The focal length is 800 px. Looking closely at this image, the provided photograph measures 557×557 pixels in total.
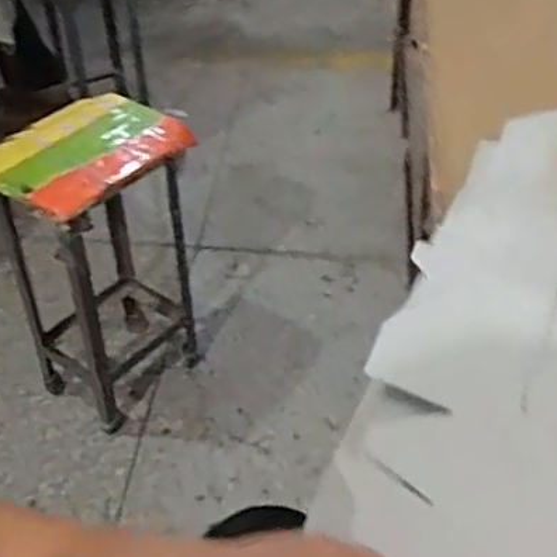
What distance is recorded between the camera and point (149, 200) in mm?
1792

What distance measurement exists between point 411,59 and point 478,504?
160.3cm

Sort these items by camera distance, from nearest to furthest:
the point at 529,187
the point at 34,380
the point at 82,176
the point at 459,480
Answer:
the point at 459,480 → the point at 529,187 → the point at 82,176 → the point at 34,380

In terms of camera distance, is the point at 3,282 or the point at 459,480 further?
the point at 3,282

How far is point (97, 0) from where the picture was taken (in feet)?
8.085

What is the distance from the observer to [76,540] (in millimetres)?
352

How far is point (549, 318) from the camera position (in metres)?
0.763

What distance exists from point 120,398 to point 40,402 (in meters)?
0.152

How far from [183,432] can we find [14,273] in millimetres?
586

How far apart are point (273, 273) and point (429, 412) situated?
3.882 ft

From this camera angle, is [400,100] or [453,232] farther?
[400,100]

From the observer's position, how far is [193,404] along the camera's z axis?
151.6 cm

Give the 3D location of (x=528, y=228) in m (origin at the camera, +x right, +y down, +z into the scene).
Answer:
(0.259, -0.052, 0.828)

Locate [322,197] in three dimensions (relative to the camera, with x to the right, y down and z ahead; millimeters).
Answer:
(103, -189, 1857)

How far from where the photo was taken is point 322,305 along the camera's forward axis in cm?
173.5

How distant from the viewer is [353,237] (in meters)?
1.834

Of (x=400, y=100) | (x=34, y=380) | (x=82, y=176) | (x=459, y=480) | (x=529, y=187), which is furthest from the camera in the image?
(x=400, y=100)

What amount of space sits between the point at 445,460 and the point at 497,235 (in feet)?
0.935

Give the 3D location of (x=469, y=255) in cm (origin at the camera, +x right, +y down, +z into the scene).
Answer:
(19.5, -2.4, 81.6)

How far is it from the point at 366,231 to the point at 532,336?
1098 millimetres

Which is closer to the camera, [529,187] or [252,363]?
[529,187]

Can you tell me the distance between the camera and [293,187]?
6.120 feet

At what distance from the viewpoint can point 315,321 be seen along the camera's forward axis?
1704 mm
